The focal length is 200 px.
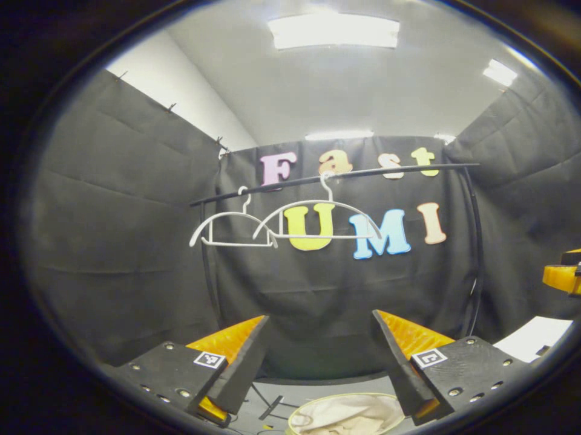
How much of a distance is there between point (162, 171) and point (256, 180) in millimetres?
722

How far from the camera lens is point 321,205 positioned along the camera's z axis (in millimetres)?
1279

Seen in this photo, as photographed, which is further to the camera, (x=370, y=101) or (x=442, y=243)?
(x=370, y=101)

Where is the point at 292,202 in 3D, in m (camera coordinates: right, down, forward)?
(0.009, -0.116, 1.337)

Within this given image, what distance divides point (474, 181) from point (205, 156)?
2.046 metres

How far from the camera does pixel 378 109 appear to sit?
2077 millimetres

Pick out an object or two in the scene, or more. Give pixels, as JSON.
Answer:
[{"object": "hamper", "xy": [347, 416]}]

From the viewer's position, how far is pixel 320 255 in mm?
1172

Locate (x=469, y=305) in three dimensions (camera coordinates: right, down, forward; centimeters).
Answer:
(102.5, 60.6, 65.1)

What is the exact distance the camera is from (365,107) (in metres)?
2.100

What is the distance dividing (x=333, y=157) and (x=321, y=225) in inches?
24.14

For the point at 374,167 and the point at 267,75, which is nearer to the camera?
the point at 374,167

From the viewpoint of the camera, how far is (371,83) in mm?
1655

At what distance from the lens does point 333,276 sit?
3.620 ft

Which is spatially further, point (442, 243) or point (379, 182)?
point (379, 182)

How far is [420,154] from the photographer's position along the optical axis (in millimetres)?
1127

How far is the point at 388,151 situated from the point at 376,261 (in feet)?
3.093

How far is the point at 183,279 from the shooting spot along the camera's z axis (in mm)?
978
